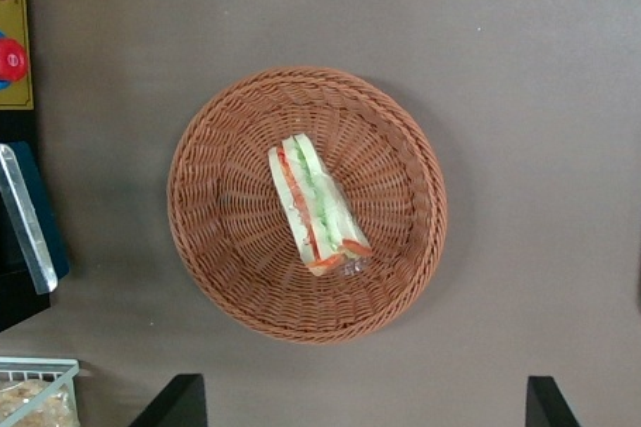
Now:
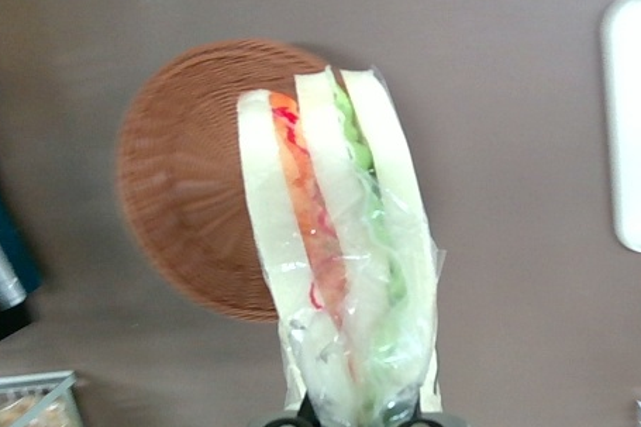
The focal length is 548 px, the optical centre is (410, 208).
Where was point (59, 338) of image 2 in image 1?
[71, 326]
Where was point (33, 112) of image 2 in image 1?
[90, 99]
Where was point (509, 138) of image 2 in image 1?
[555, 200]
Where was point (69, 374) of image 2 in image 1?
[74, 362]
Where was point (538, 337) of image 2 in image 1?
hidden
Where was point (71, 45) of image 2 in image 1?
[142, 41]
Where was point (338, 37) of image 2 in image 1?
[410, 78]
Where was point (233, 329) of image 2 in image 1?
[251, 341]
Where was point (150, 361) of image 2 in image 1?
[160, 361]
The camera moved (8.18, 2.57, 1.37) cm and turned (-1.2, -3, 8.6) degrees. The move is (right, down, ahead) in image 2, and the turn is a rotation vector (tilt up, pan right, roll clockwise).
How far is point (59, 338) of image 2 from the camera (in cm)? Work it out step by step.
Same point in image 1: (71, 326)
Lens distortion: small
Without the rotation = (71, 326) rotated by (1.2, 3, -8.6) degrees = (131, 356)
Shift in x = 131 − 59 = 72 px
Pixels from centre = 131 − 410 = -279 px
Depth = (focal length × move right − pixels from centre × move ahead) / shift = (548 × 8.18 − (-279) × 1.37) / 72 = (4482.64 − (-382.23)) / 72 = 4864.87 / 72 = 67.6 cm
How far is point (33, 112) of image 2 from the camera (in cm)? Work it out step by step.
Same point in image 1: (90, 99)
Lens distortion: small
Without the rotation = (90, 99) rotated by (1.2, 3, -8.6) degrees = (113, 136)
Shift in x = 113 − 33 = 80 px
Pixels from centre = 113 − 410 = -297 px
Depth = (focal length × move right − pixels from centre × move ahead) / shift = (548 × 8.18 − (-297) × 1.37) / 80 = (4482.64 − (-406.89)) / 80 = 4889.53 / 80 = 61.1 cm
